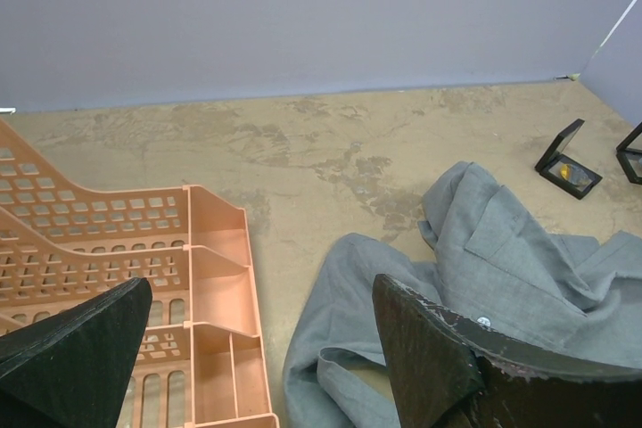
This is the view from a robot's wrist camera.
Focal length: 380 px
[request] Which way is the garment @ (558, 289) from the fingertips, left or right, and how far?
[reply] Roughly 10.7 in right for the garment @ (558, 289).
[request] Please estimate how far the garment @ (558, 289) lies ahead of the gripper tips along its pointing axis.
[reply] The garment @ (558, 289): 4.4 in.
